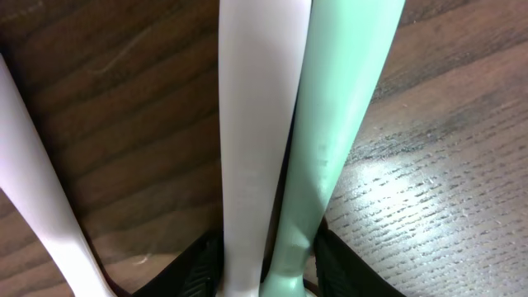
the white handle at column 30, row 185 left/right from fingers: Left by 70 mm
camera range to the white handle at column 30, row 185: 80 mm
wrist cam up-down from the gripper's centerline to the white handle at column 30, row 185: Up by 27 mm
